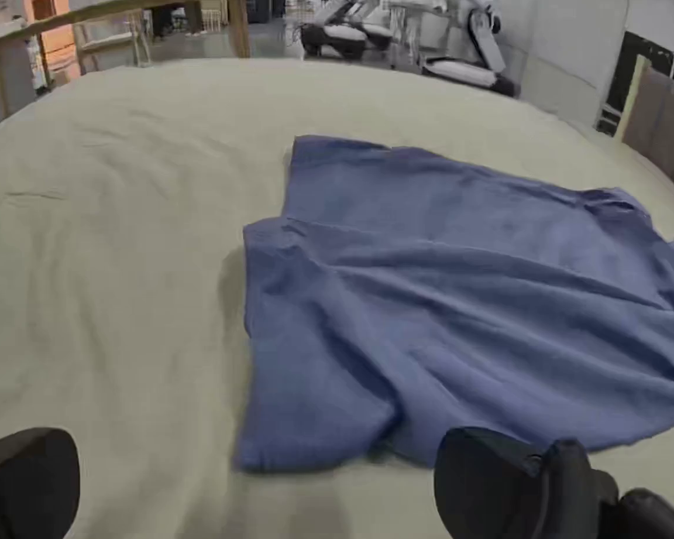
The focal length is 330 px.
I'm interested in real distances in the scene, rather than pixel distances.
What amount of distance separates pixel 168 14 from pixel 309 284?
6.561 m

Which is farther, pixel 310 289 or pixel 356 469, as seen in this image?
pixel 310 289

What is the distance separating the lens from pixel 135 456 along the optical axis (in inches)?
4.81

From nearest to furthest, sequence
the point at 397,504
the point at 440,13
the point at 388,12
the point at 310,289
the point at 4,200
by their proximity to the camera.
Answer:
the point at 397,504, the point at 310,289, the point at 4,200, the point at 440,13, the point at 388,12

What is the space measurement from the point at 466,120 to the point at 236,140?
0.443 metres

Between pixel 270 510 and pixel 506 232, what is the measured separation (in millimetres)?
293

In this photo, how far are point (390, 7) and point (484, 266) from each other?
15.838 feet

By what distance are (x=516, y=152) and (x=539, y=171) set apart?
0.062m

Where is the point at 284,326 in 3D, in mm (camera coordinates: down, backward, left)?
(33, -184, 29)

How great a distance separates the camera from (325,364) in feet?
0.566

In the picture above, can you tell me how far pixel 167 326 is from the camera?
0.176m

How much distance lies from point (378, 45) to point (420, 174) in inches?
180.05

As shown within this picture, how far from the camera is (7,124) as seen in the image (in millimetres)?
435

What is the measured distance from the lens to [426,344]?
19.0 centimetres

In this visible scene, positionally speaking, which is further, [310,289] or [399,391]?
[310,289]

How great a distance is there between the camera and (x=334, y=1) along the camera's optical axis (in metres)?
2.747

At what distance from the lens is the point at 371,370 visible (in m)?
0.172

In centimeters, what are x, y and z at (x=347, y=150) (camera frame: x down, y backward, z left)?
(-12.7, -34.7, -1.5)

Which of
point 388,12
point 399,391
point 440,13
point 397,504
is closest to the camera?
point 397,504

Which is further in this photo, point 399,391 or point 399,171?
point 399,171

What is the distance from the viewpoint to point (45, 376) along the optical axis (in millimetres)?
134

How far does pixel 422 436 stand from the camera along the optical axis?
151 millimetres

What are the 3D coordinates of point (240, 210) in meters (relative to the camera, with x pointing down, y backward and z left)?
(-0.050, -0.266, 0.079)
